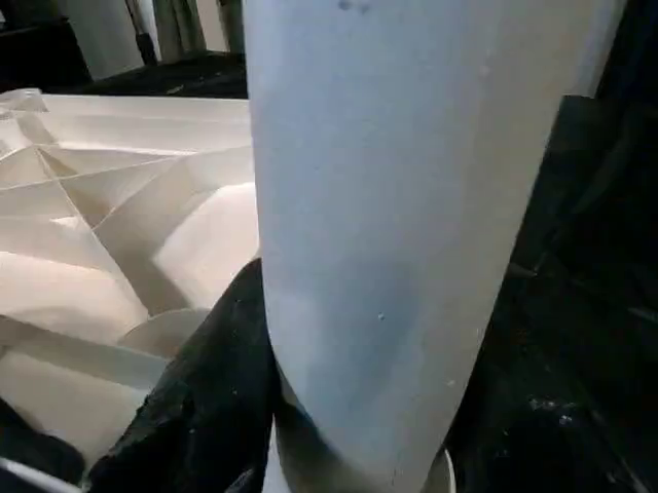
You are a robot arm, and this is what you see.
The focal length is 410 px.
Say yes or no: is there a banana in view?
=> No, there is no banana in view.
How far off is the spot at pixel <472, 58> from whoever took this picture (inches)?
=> The depth is 1.6 in.
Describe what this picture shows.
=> A smooth, pale, rounded object fills the middle of the view, with a white ribbed piece to the left and dark surfaces around them.
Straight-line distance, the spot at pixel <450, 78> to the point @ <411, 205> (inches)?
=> Roughly 0.6 in in a straight line.
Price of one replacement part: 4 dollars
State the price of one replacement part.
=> 4 dollars
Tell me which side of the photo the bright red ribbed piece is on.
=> The ribbed piece is white, not red, and it is on the left.
